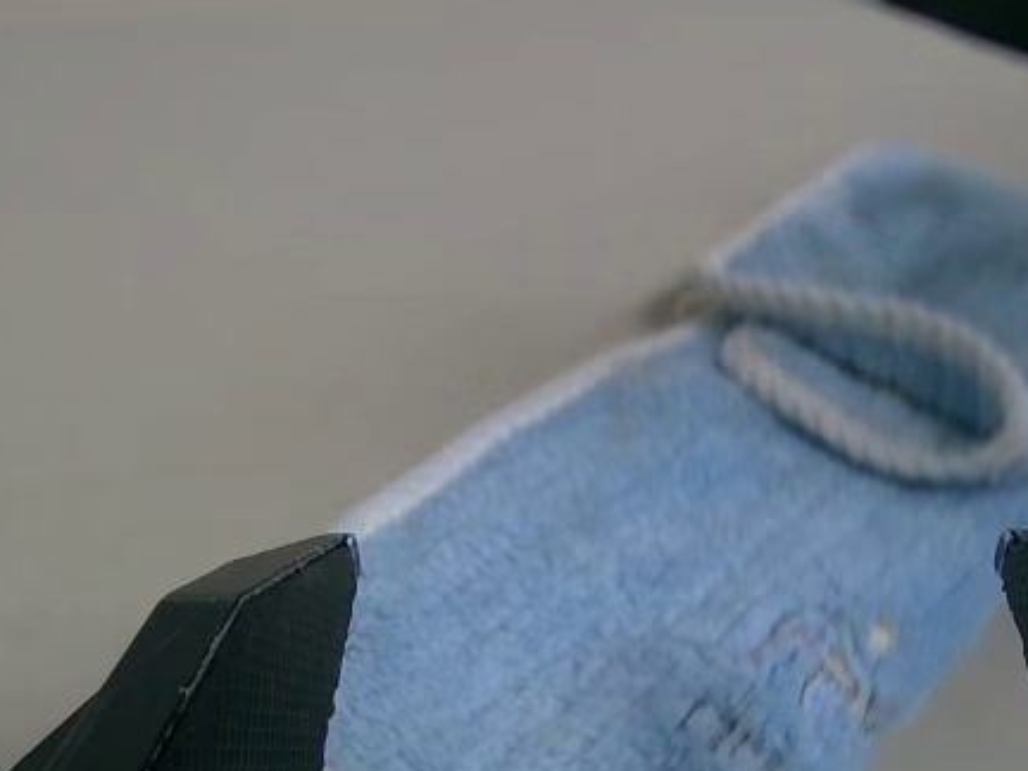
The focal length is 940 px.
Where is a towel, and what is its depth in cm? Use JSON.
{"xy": [786, 627], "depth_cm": 18.5}
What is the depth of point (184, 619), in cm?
7.3
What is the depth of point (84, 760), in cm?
6.1
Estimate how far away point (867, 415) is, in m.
0.244
